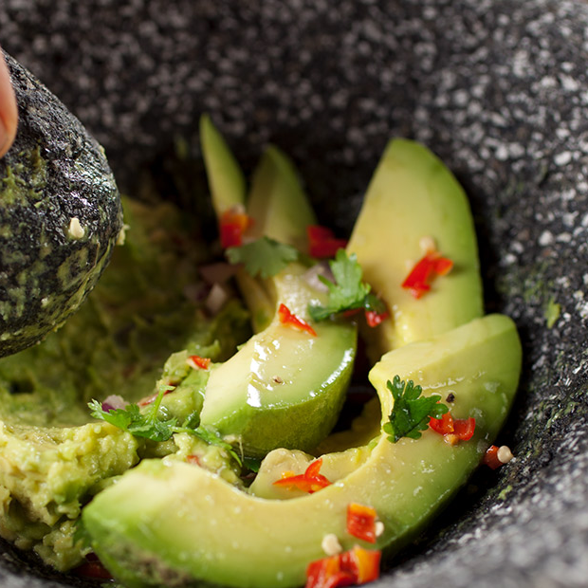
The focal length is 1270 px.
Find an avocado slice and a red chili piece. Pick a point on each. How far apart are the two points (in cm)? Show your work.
Avocado slice: pixel (284, 538), depth ≈ 21.5 cm
Red chili piece: pixel (342, 570), depth ≈ 21.5 cm
Gap across the image ≈ 1.1 cm
Depth gap = 21.5 − 21.5 = 0.0 cm
Straight-line distance = √(gap across the image² + depth gap²) = √(1.1² + 0.0²) = 1.1 cm
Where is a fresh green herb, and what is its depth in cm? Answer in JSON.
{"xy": [157, 425], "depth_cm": 23.7}
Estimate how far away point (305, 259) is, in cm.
28.6
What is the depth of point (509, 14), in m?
0.28
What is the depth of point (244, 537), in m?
0.21
